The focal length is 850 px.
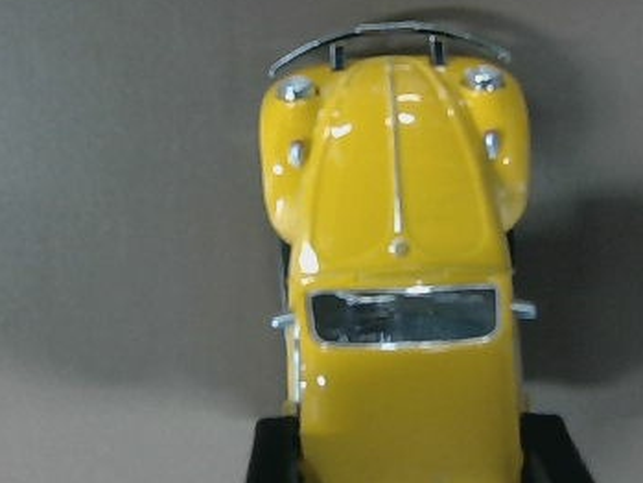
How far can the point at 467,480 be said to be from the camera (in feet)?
0.46

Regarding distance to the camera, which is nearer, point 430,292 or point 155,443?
point 430,292

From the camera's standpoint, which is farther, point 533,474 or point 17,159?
point 17,159

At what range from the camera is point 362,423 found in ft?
0.45

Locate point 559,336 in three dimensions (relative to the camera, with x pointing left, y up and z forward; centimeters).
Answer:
(-4.9, -1.9, 17.7)

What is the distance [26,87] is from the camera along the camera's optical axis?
169 mm

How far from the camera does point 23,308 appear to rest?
0.593 feet

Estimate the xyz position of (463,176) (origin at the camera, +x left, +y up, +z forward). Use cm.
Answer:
(-2.3, 1.1, 13.8)

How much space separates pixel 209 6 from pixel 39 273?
0.07 meters

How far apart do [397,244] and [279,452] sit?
1.60 inches

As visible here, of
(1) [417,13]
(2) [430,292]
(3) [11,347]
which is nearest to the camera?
(2) [430,292]

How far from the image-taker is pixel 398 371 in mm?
137

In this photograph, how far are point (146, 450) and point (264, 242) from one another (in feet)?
0.17

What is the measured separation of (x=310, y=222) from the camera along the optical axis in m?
0.14

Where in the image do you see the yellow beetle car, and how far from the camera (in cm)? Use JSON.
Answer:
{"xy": [402, 257], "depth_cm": 13.7}

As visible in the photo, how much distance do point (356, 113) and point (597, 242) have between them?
0.06 meters

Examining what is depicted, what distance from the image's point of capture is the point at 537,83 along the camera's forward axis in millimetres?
163

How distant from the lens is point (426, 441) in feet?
0.45
